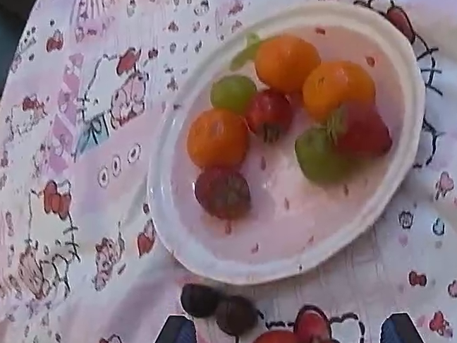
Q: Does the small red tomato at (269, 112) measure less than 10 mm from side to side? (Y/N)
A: N
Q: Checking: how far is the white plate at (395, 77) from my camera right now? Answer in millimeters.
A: 241 mm
